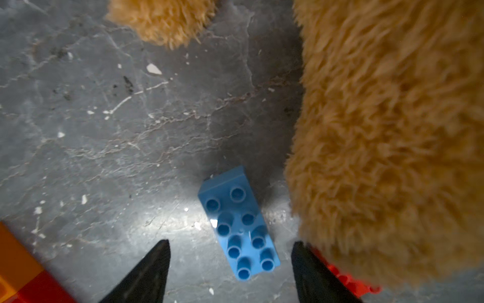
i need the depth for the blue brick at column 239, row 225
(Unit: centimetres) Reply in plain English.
10.3 centimetres from the camera.

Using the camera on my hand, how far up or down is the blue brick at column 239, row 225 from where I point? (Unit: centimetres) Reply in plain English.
0.4 centimetres up in the tool frame.

